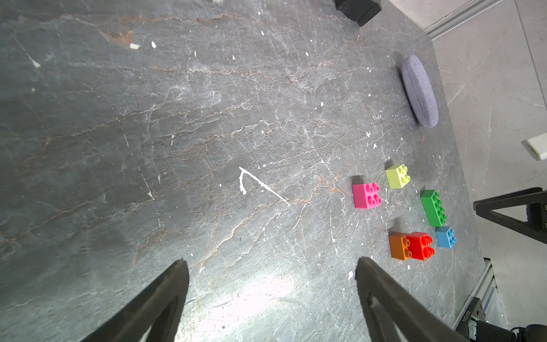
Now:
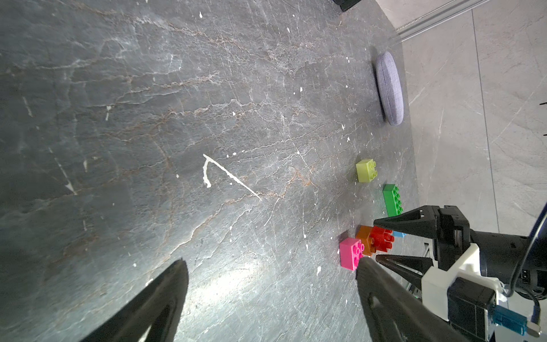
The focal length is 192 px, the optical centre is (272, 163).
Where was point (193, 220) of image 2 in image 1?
[233, 221]
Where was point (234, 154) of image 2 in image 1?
[264, 165]
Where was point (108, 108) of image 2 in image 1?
[172, 136]
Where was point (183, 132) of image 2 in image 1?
[223, 150]
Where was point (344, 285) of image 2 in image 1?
hidden
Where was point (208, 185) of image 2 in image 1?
[243, 193]
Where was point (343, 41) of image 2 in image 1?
[362, 53]
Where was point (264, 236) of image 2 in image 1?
[293, 238]
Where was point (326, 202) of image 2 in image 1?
[355, 208]
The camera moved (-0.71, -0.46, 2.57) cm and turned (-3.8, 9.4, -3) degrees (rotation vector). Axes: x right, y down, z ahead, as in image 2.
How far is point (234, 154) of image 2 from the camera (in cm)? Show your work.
Match in image 1: (264, 165)
Lens distortion: small
With the camera's turn undone = (264, 165) rotated by (3.8, -9.4, 3) degrees = (232, 151)
Disparity in y = 151 − 154 = -3 px, too small to triangulate
Estimated depth ≈ 17.2 cm
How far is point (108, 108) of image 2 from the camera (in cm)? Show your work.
Match in image 1: (172, 136)
Lens distortion: small
With the camera's turn undone = (172, 136) rotated by (3.8, -9.4, 3) degrees = (128, 112)
Disparity in x = 128 − 108 = 20 px
Pixels from centre = 128 − 272 = -144 px
Depth = (focal length × move right − pixels from centre × move ahead) / disparity = (192 × (-0.71) − (-144) × 2.57) / 20 = (-136.32 − (-370.08)) / 20 = 233.76 / 20 = 11.7 cm
